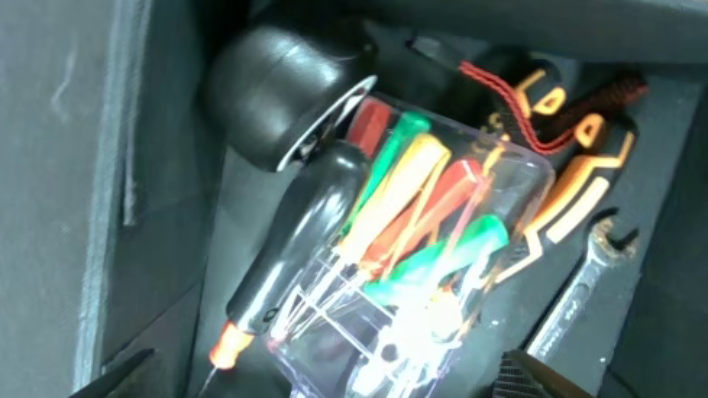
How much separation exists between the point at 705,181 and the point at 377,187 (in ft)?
0.378

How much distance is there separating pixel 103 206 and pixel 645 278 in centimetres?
19.5

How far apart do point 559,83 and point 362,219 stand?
8.3 centimetres

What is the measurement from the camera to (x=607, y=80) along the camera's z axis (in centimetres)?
17.6

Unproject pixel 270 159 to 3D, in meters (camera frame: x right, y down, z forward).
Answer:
(-0.027, -0.012, 0.148)

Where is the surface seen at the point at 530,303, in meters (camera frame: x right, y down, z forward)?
(0.074, 0.044, 0.199)

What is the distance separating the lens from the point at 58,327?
0.126 metres

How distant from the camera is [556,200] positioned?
170mm

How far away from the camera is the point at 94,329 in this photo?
0.119 m

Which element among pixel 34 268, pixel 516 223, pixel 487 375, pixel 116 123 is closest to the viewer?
pixel 116 123

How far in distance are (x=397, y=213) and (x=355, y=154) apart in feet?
0.081

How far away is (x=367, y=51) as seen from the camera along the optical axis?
14.6 centimetres

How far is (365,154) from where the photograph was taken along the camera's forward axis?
16.3cm

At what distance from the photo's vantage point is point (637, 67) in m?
0.165

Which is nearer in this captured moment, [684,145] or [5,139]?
[5,139]

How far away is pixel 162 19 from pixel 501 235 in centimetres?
11.7

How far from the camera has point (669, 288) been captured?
17.4 cm

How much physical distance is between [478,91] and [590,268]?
0.277ft

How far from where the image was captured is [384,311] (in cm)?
16.5

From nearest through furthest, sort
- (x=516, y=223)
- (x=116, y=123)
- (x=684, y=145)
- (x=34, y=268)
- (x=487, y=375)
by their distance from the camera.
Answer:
(x=116, y=123)
(x=34, y=268)
(x=516, y=223)
(x=684, y=145)
(x=487, y=375)

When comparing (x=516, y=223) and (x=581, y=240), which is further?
(x=581, y=240)

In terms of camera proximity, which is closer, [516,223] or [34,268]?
[34,268]

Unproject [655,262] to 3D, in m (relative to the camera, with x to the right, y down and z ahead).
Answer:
(0.116, 0.025, 0.184)
